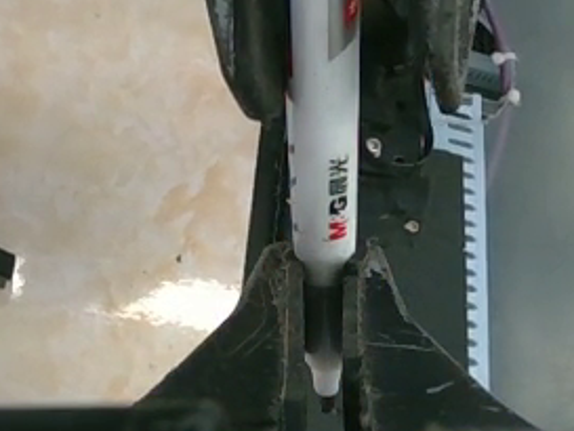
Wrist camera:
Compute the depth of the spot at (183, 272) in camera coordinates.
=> In this image, the depth of the spot at (183, 272) is roughly 0.440 m.
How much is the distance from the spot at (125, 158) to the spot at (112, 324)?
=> distance from the spot at (125, 158) to the spot at (112, 324) is roughly 0.092 m
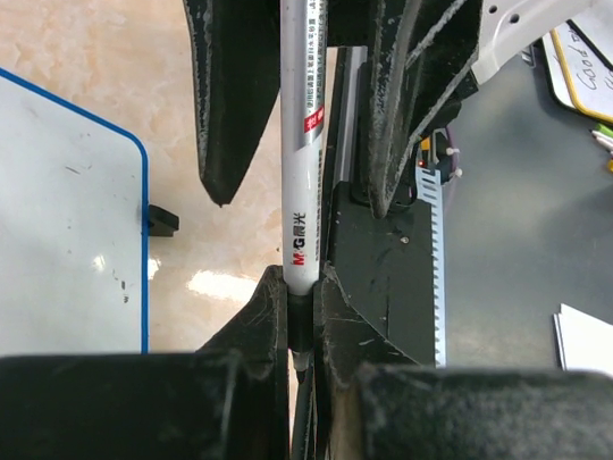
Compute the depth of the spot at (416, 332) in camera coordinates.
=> In this image, the depth of the spot at (416, 332) is roughly 0.432 m.
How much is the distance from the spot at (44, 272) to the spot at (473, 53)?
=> distance from the spot at (44, 272) to the spot at (473, 53) is roughly 0.262 m
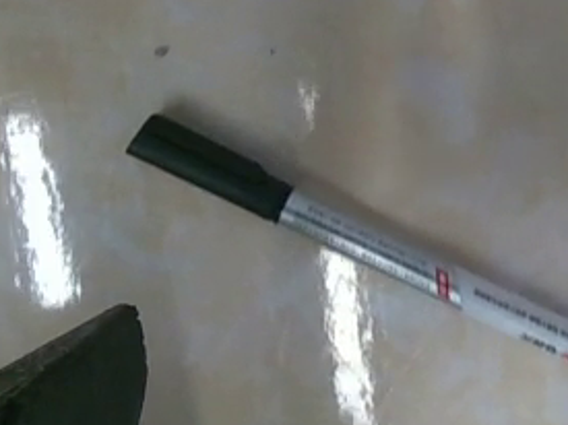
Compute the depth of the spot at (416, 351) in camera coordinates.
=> In this image, the depth of the spot at (416, 351) is roughly 0.216 m.
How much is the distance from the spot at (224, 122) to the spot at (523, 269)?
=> distance from the spot at (224, 122) to the spot at (523, 269) is roughly 0.086 m
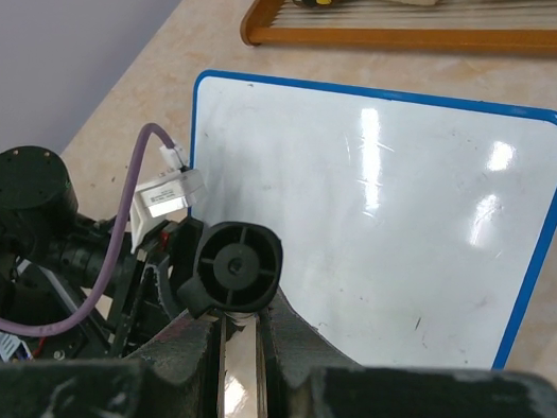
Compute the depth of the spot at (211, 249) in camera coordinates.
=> In this image, the depth of the spot at (211, 249) is roughly 0.092 m.
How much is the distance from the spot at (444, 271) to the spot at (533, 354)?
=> distance from the spot at (444, 271) to the spot at (533, 354) is roughly 0.108 m
